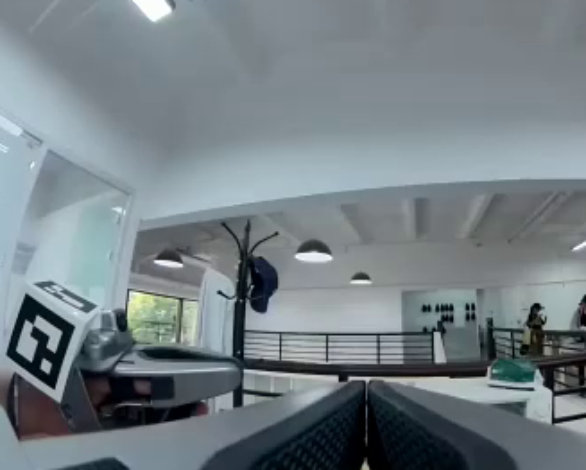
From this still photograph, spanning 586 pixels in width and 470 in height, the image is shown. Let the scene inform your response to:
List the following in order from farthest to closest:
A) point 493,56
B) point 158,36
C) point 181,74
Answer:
1. point 181,74
2. point 158,36
3. point 493,56

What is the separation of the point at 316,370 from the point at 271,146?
1.76 meters

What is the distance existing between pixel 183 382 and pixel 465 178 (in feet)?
5.96

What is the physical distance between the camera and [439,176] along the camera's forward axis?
1.57 metres

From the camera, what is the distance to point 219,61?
2436 mm

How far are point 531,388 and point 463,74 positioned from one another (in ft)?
7.54

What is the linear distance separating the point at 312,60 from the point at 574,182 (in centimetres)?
243.2

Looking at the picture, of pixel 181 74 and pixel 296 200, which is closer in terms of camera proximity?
pixel 296 200

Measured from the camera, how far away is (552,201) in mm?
3181

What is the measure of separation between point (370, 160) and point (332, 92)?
2.733 feet

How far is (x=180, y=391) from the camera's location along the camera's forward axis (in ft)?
0.60

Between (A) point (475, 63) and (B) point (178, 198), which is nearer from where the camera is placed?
(A) point (475, 63)

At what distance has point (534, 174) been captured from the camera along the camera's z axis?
1282mm

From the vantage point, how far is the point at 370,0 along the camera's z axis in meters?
1.78

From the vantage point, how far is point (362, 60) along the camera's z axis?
7.128ft

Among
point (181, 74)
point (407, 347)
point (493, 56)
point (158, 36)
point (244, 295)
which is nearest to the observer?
point (244, 295)

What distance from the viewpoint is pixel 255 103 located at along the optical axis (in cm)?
256.7

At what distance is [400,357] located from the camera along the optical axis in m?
5.47

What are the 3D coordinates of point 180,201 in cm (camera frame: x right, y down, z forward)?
(-104.8, -30.7, 255.1)

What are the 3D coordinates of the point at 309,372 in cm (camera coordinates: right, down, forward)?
(7.0, 84.6, 157.4)

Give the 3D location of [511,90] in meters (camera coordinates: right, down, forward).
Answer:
(1.615, -1.192, 1.536)

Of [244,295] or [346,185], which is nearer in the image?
[244,295]

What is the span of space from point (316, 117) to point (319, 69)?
0.61 metres
